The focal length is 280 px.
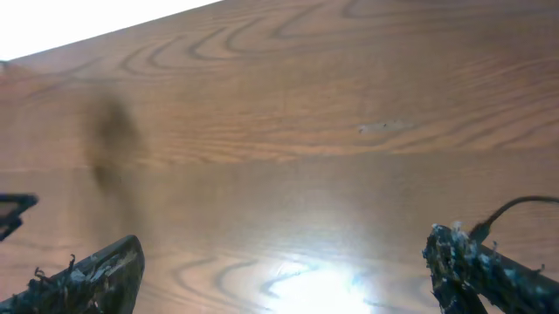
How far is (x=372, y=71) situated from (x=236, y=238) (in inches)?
15.00

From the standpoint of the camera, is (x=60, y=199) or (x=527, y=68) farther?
(x=60, y=199)

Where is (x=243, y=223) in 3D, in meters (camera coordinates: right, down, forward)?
(-0.062, 0.125, 0.522)

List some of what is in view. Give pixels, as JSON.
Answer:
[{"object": "black cable", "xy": [512, 203]}]

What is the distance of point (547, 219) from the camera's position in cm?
37.0

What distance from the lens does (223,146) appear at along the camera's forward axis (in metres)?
0.557

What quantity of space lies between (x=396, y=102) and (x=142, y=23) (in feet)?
2.003

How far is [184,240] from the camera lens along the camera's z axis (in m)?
0.563

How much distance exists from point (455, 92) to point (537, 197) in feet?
0.583

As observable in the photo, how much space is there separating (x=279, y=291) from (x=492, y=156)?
1.277 feet

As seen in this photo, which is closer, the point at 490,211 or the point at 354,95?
the point at 490,211

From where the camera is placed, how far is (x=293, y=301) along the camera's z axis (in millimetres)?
473

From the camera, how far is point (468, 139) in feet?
1.352

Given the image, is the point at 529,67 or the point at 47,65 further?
the point at 47,65

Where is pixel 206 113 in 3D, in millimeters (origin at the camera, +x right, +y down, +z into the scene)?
(-144, -86, 581)

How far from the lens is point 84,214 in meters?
0.671

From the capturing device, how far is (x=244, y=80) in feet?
1.834

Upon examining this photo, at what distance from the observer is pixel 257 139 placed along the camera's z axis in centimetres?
53.3
